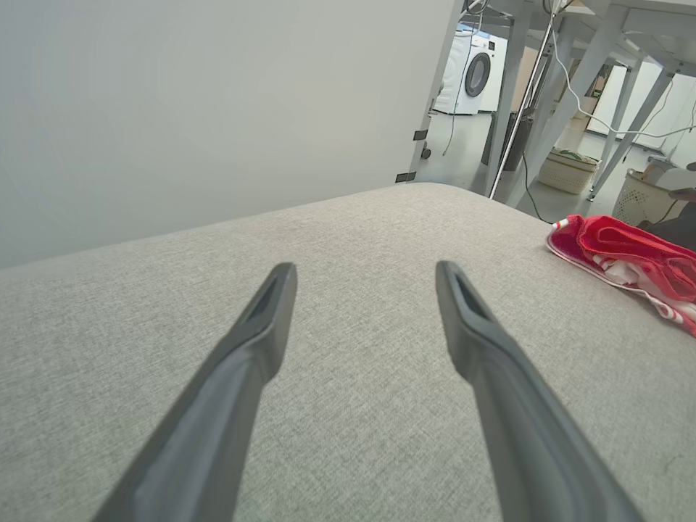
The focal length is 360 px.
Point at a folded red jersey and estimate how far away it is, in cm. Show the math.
Position in the image: (658, 271)
Endpoints: (638, 294), (669, 242)
Span in the image = √((669 − 638)² + (294 − 242)²) = 61 px
Real span ≈ 5.6 cm
Distance = focal length × real span ÷ span in the image = 360 × 5.6 ÷ 61 = 33.0 cm
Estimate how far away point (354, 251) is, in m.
0.313
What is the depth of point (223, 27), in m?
0.431
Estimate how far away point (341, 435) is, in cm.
15.8
